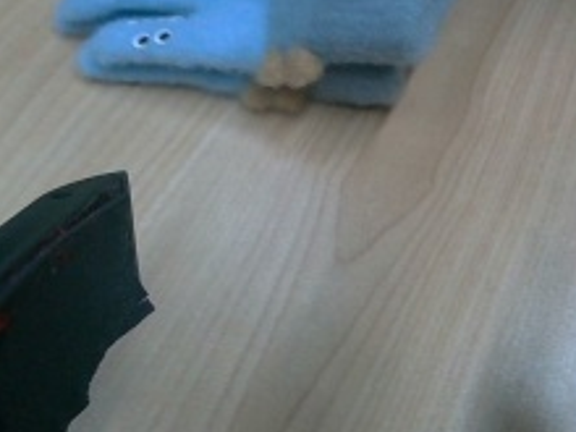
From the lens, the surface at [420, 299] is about 0.135 metres away.
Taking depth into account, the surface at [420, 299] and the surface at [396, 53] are 0.066 metres apart.
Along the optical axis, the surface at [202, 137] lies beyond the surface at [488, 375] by 0.047 metres.
